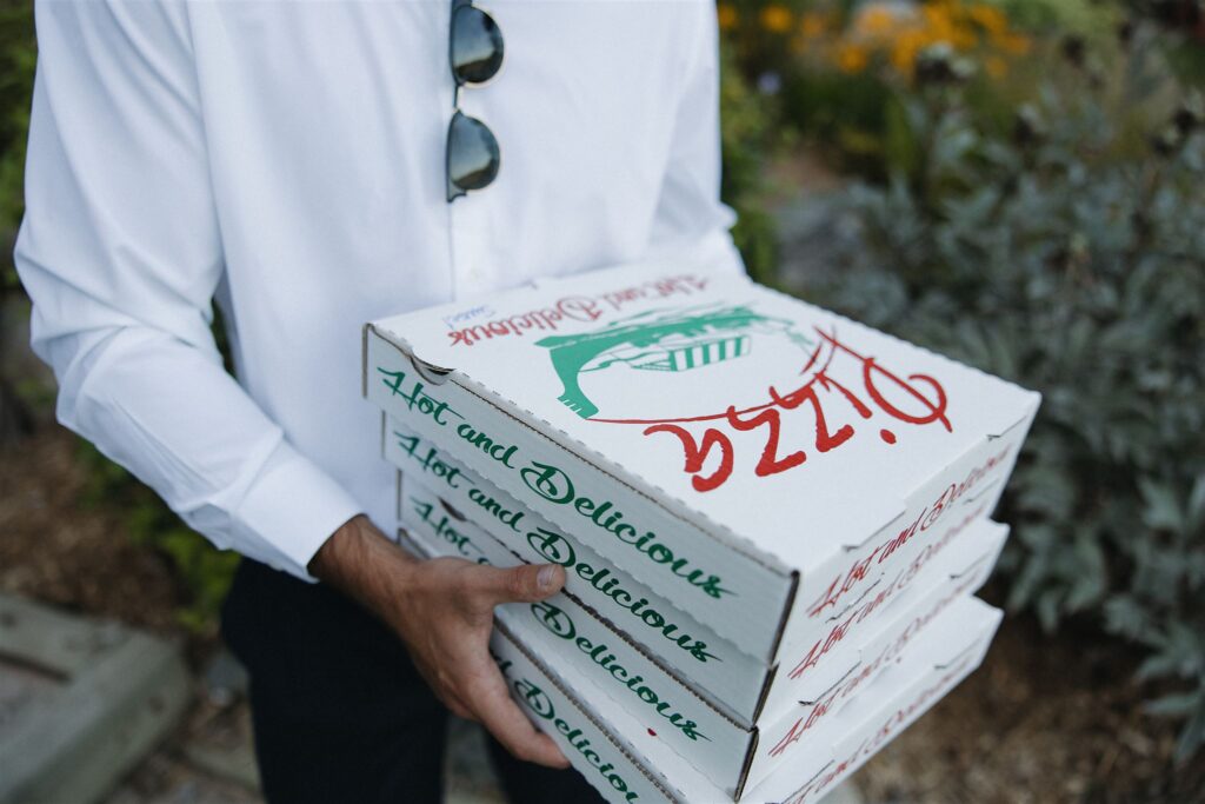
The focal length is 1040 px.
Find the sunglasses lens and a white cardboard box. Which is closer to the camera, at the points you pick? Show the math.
Sunglasses lens: at (470, 155), depth: about 66.5 cm
White cardboard box: at (706, 434), depth: about 56.4 cm
Compare the depths: 56.4 < 66.5
Closer: white cardboard box
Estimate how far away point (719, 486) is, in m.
0.53
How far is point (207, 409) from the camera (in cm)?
64.3
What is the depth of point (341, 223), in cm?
67.6
